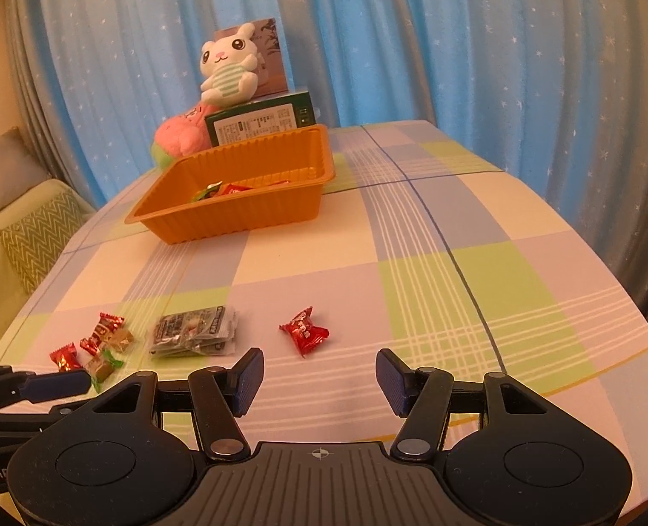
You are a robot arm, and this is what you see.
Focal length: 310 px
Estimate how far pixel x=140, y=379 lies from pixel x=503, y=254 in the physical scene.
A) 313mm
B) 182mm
A

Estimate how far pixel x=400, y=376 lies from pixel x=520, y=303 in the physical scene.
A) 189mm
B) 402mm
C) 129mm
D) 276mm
A

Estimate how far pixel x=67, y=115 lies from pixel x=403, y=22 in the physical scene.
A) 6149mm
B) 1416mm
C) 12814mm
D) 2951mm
B

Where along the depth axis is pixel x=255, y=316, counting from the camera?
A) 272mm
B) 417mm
A

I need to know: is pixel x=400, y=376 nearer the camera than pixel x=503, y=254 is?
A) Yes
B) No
A

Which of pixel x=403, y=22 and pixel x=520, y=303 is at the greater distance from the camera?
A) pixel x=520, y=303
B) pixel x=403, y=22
B

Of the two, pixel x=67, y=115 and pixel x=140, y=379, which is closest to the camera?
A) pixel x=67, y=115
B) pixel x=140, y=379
B

